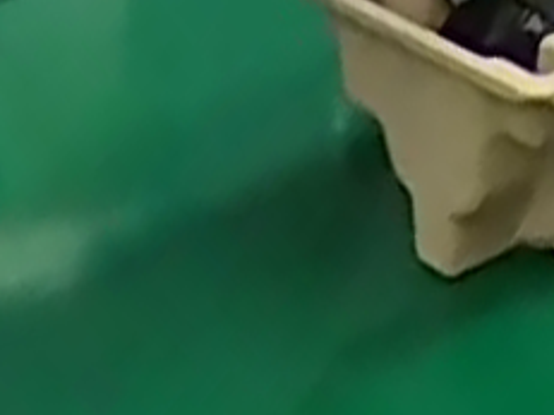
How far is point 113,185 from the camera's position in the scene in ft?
4.90

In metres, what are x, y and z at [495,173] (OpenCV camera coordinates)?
(0.081, -0.013, 0.642)

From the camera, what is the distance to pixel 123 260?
157.2cm

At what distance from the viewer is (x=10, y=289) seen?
5.222ft

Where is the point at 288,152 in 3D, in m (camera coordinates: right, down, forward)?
(0.010, -0.045, 1.419)

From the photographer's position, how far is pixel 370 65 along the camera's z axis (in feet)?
2.18

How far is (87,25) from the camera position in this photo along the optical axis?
1.33 metres

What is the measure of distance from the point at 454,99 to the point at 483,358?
112mm

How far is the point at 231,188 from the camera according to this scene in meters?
1.48

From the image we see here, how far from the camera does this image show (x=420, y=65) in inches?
25.11

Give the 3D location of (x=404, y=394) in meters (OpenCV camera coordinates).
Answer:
(0.051, 0.075, 0.693)

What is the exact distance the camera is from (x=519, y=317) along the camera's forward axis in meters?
0.70

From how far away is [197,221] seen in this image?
4.990ft

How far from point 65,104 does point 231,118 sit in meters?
0.13
